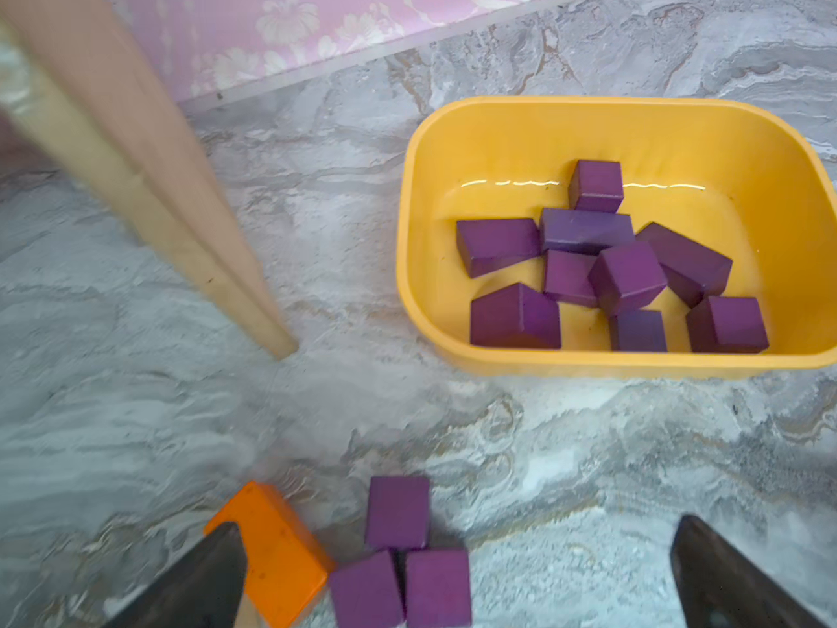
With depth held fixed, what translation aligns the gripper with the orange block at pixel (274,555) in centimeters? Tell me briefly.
Approximately 8.6 centimetres to the left and 10.6 centimetres down.
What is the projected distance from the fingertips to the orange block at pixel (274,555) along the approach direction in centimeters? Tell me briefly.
That'd be 6.7 centimetres.
